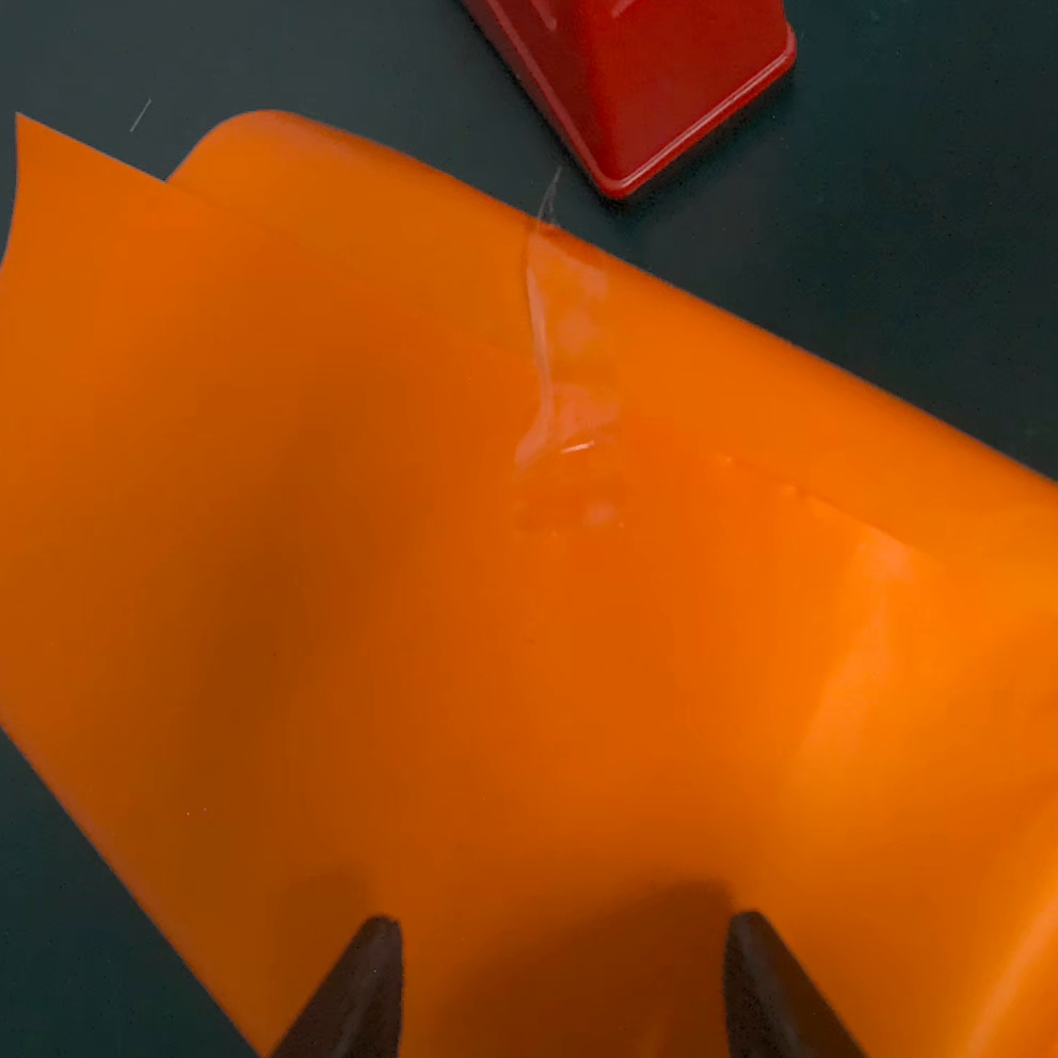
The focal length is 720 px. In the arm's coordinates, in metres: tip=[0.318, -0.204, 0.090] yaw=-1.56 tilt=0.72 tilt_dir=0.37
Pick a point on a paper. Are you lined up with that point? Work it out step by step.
Paper: at (434, 604)
Going straight down, the gripper lands at: (571, 960)
Error right in the image ≈ -0.018 m
Error up in the image ≈ 0.047 m
Image right, in the arm's axes = (cos(yaw), sin(yaw)) = (cos(-1.56), sin(-1.56)) = (0.011, -1.000)
Image up, in the arm's axes = (-sin(yaw), cos(yaw)) = (1.000, 0.011)
Move = error right × image right + error up × image up = -0.018 × (0.011, -1.000) + 0.047 × (1.000, 0.011) = (0.047, 0.019) m
Target = tip + move = (0.318, -0.204) + (0.047, 0.019) = (0.365, -0.185) m
Length of the move = √(0.047² + 0.019²) = 0.051 m
Lined up (within 0.02 m)? 0.051 ≥ 0.02, so no
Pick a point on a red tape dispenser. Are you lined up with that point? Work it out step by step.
Red tape dispenser: at (644, 38)
Going straight down, the gripper lands at: (571, 960)
Error right in the image ≈ 0.010 m
Error up in the image ≈ 0.174 m
Image right, in the arm's axes = (cos(yaw), sin(yaw)) = (cos(-1.56), sin(-1.56)) = (0.011, -1.000)
Image up, in the arm's axes = (-sin(yaw), cos(yaw)) = (1.000, 0.011)
Move = error right × image right + error up × image up = 0.010 × (0.011, -1.000) + 0.174 × (1.000, 0.011) = (0.174, -0.008) m
Target = tip + move = (0.318, -0.204) + (0.174, -0.008) = (0.492, -0.212) m
Length of the move = √(0.174² + (-0.008)²) = 0.174 m
Lined up (within 0.02 m)? 0.174 ≥ 0.02, so no
